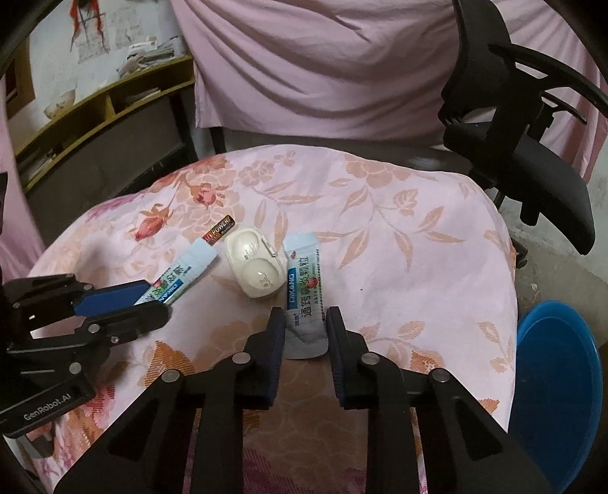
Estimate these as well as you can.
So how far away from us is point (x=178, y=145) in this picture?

About 1238 millimeters

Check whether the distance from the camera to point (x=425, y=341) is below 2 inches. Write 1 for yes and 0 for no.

0

